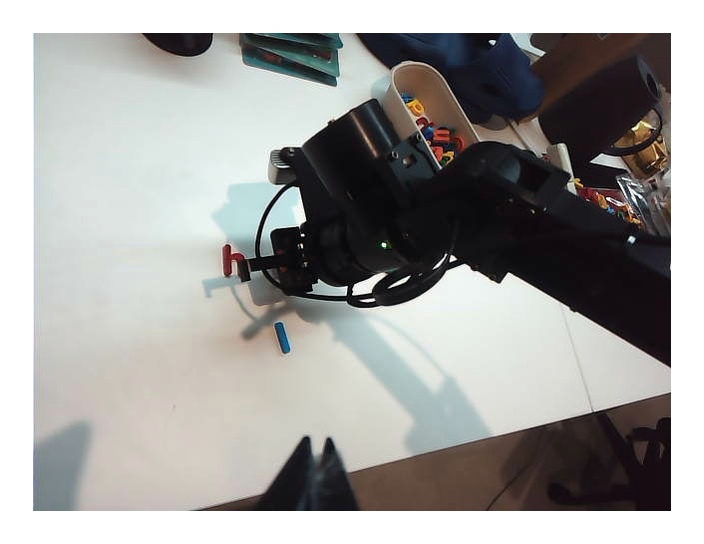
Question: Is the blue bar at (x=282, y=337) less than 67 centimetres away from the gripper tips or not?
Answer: yes

